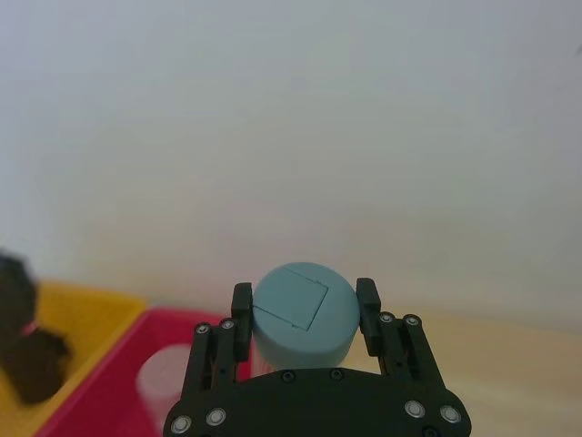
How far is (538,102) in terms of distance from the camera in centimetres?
26.1

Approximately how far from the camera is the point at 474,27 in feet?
0.81

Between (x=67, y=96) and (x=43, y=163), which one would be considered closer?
(x=67, y=96)

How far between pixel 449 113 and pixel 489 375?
25.7cm

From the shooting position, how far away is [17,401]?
1.159 ft

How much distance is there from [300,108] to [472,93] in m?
0.13

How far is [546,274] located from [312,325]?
29.1cm

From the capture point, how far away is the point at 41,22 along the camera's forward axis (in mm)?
313

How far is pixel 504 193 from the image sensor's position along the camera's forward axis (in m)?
0.30

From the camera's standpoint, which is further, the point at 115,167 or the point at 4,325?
the point at 115,167

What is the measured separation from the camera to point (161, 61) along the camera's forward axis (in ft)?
1.01

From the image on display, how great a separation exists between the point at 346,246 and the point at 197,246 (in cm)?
17.0

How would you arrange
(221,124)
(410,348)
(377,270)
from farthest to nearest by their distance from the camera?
(377,270), (221,124), (410,348)

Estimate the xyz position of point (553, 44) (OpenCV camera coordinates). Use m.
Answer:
(0.177, -0.118, 0.241)

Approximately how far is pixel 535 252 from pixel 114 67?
1.369 feet

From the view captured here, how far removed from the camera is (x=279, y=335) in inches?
5.91

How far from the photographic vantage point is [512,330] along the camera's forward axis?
1.074 feet

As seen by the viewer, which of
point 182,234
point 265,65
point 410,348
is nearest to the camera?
point 410,348

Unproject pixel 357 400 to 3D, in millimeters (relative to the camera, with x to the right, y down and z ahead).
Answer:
(19, 54, 105)

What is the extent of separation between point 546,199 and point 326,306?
0.25 meters

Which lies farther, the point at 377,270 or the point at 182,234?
the point at 182,234

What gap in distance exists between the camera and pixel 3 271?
0.990ft

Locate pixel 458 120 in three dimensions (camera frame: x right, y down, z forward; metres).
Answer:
(0.132, -0.078, 0.282)
